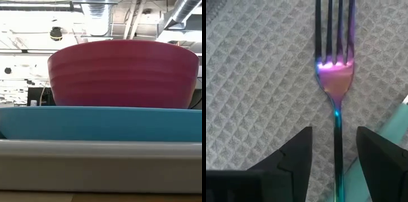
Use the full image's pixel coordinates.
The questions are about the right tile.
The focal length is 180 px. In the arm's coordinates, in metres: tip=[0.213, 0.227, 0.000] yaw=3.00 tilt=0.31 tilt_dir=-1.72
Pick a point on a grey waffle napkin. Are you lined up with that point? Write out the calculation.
Grey waffle napkin: pixel (238, 84)
Spot straight below the gripper: (335, 132)
Error right in the image ≈ -0.059 m
Error up in the image ≈ 0.029 m
Image right, in the arm's axes = (cos(yaw), sin(yaw)) = (cos(3.00), sin(3.00)) = (-0.990, 0.141)
Image up, in the arm's axes = (-sin(yaw), cos(yaw)) = (-0.141, -0.990)
Move = error right × image right + error up × image up = -0.059 × (-0.990, 0.141) + 0.029 × (-0.141, -0.990) = (0.054, -0.037) m
Target = tip + move = (0.213, 0.227) + (0.054, -0.037) = (0.267, 0.190) m
Distance to move = √(0.054² + (-0.037)²) = 0.065 m
Lined up (within 0.02 m)? 0.065 ≥ 0.02, so no
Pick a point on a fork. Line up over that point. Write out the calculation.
Fork: pixel (335, 78)
Spot straight below the gripper: (335, 132)
Error right in the image ≈ -0.001 m
Error up in the image ≈ 0.032 m
Image right, in the arm's axes = (cos(yaw), sin(yaw)) = (cos(3.00), sin(3.00)) = (-0.990, 0.141)
Image up, in the arm's axes = (-sin(yaw), cos(yaw)) = (-0.141, -0.990)
Move = error right × image right + error up × image up = -0.001 × (-0.990, 0.141) + 0.032 × (-0.141, -0.990) = (-0.004, -0.032) m
Target = tip + move = (0.213, 0.227) + (-0.004, -0.032) = (0.209, 0.195) m
Distance to move = √((-0.004)² + (-0.032)²) = 0.032 m
Lined up to begin with (within 0.02 m)? 0.032 ≥ 0.02, so no
